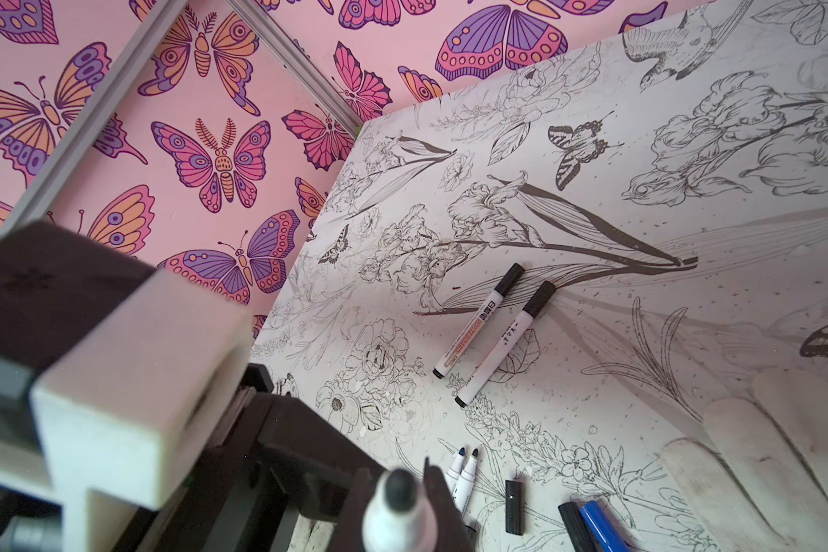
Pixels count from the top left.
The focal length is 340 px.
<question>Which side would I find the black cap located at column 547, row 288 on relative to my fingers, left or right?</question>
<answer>right</answer>
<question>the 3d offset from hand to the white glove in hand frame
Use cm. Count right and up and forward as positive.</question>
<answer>(20.8, -9.2, 4.6)</answer>
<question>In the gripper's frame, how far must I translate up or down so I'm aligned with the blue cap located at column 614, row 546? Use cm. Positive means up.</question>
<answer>-14.0</answer>
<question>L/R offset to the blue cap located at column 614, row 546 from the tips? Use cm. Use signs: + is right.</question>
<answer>13.7</answer>
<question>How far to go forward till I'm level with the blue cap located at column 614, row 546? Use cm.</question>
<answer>6.5</answer>
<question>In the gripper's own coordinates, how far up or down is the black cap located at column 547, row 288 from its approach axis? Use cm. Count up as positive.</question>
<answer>-4.7</answer>
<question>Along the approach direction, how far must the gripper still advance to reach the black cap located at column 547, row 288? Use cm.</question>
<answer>22.5</answer>
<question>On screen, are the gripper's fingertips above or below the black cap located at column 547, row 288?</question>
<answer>below</answer>
